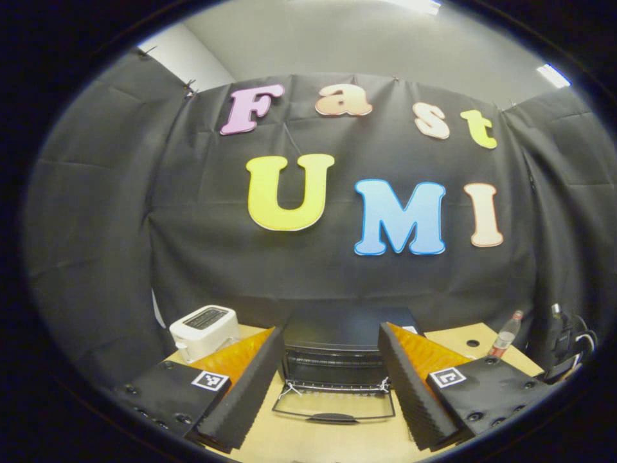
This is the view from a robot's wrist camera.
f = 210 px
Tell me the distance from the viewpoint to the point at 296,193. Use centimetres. 76.0
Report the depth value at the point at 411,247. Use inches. 27.1
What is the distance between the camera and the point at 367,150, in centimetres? 71.8
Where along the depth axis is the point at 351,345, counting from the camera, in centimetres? 36.5
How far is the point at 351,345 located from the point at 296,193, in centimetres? 60.1
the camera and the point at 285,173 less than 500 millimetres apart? Nope.
